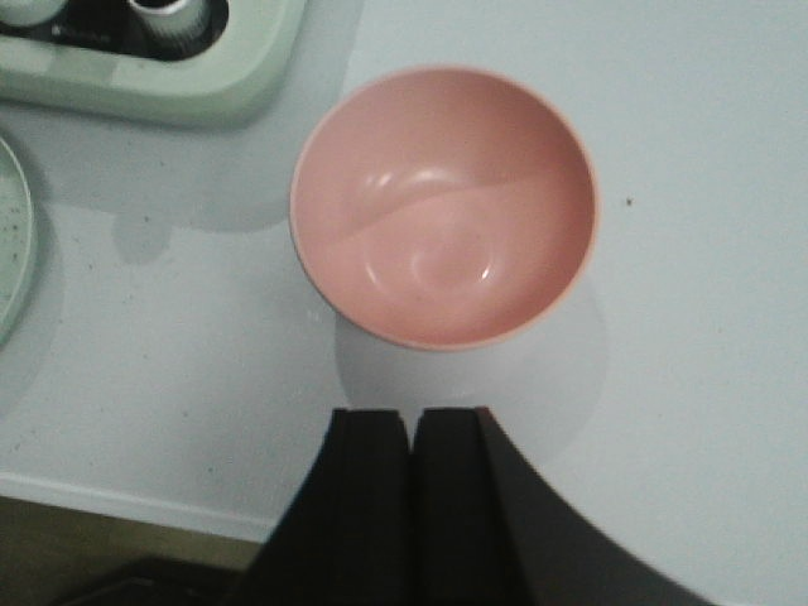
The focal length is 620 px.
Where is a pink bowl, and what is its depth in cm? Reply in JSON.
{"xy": [445, 208], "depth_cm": 32.0}
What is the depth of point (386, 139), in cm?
29.2
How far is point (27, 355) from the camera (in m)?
0.31
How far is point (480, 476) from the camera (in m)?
0.09
